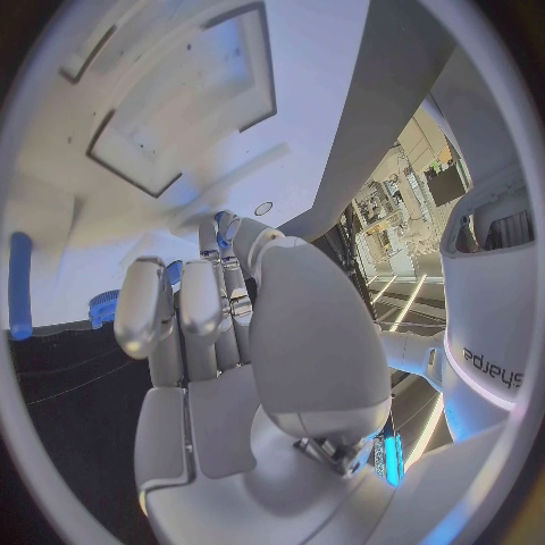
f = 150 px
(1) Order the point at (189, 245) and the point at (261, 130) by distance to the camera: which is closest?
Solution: point at (261, 130)
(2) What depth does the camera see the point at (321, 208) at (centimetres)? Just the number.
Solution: 29.6
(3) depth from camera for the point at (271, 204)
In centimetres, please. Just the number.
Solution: 16.8
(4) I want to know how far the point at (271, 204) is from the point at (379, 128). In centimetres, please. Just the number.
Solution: 15.3
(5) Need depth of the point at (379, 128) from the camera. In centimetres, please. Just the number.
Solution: 11.8
